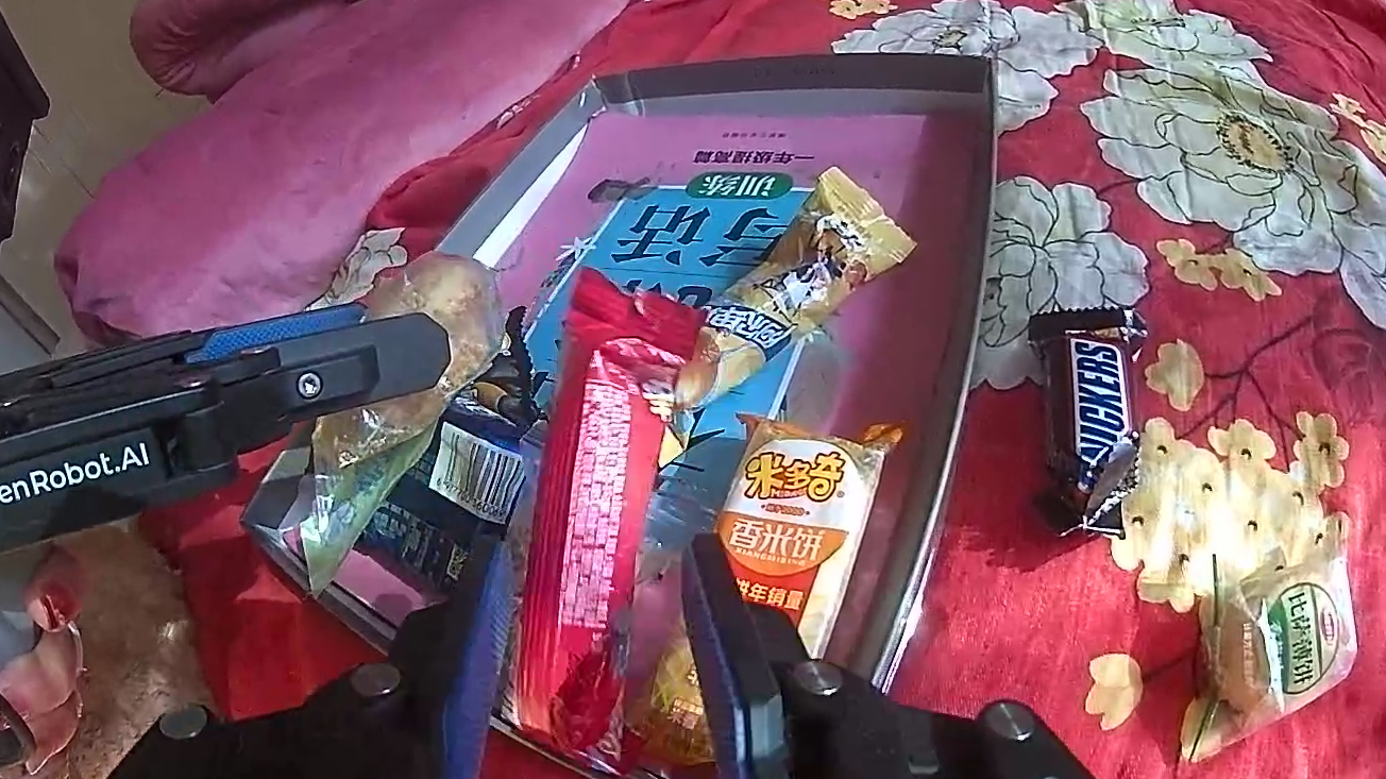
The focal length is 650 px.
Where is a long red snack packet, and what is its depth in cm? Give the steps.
Pixel: (629, 344)
Edge pixels: (536, 506), (644, 526)
Size in the image = √((644 − 536)² + (526 − 506)²) = 110 px
True size ≈ 2.0 cm
Depth = focal length × true size ÷ size in the image = 650 × 2.0 ÷ 110 = 11.8 cm
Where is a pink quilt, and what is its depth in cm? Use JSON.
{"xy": [382, 22], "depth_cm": 50.5}
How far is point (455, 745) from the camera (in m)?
0.070
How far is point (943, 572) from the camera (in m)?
0.148
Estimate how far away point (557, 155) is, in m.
0.341
